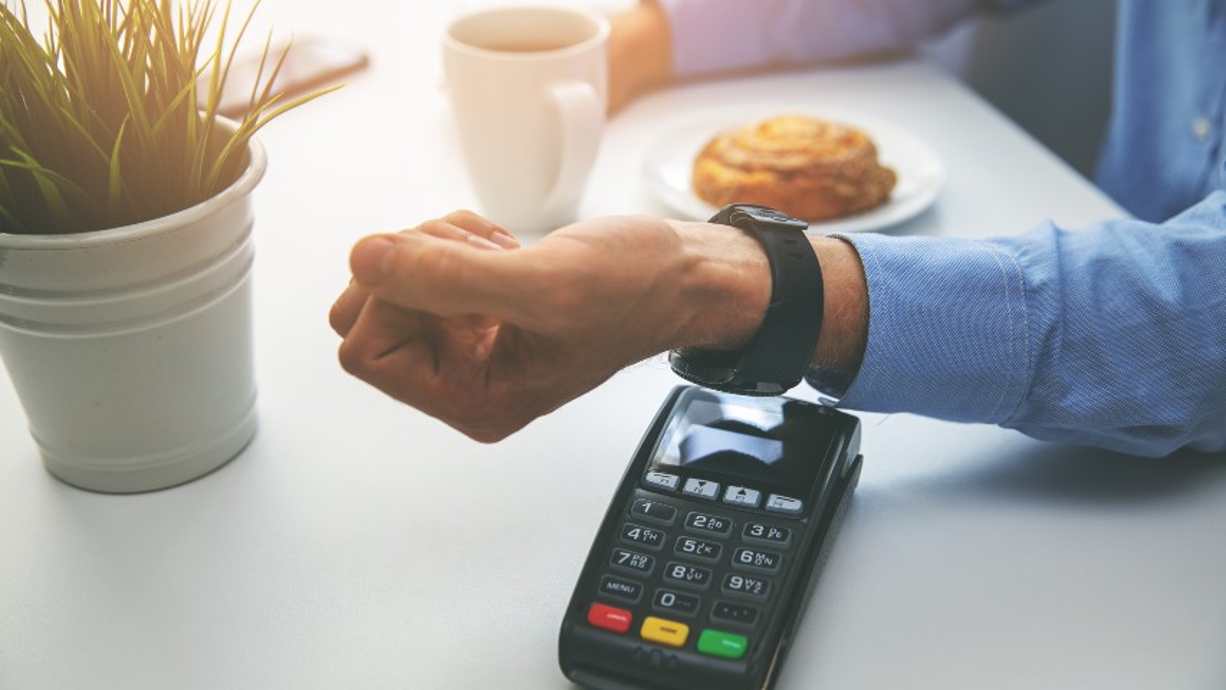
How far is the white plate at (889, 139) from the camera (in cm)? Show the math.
Endpoints: (644, 158), (945, 179)
Actual size ≈ 23.0 cm
Size in the image = sqrt((945 - 644)^2 + (179 - 158)^2) = 302 px
Focal length ≈ 1130 px
Depth = focal length * actual size / size in the image = 1130 * 23.0 / 302 = 86.1 cm
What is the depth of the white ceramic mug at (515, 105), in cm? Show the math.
Endpoints: (525, 5), (525, 234)
Actual size ≈ 15.4 cm
Size in the image = 234 - 5 = 229 px
Depth = focal length * actual size / size in the image = 1130 * 15.4 / 229 = 76.0 cm
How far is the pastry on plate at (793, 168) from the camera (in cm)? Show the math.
Endpoints: (698, 150), (896, 185)
Actual size ≈ 14.0 cm
Size in the image = sqrt((896 - 698)^2 + (185 - 150)^2) = 201 px
Depth = focal length * actual size / size in the image = 1130 * 14.0 / 201 = 78.7 cm
